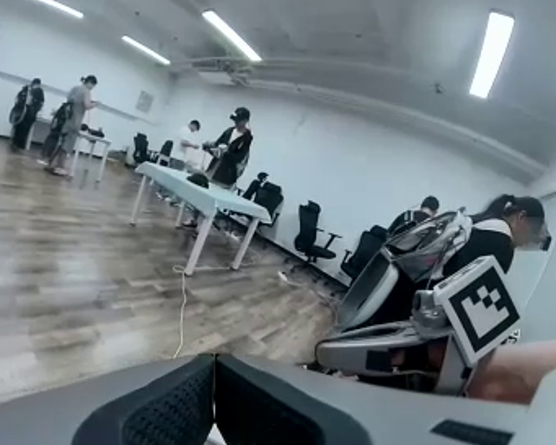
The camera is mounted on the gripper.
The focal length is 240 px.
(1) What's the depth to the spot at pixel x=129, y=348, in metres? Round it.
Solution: Roughly 1.00m
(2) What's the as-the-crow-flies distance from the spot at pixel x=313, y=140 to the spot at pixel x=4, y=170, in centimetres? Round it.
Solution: Roughly 495cm
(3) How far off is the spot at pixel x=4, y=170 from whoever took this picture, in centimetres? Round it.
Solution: Roughly 197cm
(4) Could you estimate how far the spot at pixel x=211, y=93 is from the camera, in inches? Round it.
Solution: Roughly 221in
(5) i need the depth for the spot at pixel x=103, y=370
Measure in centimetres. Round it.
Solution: Roughly 80cm
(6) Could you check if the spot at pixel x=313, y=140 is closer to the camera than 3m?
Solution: No
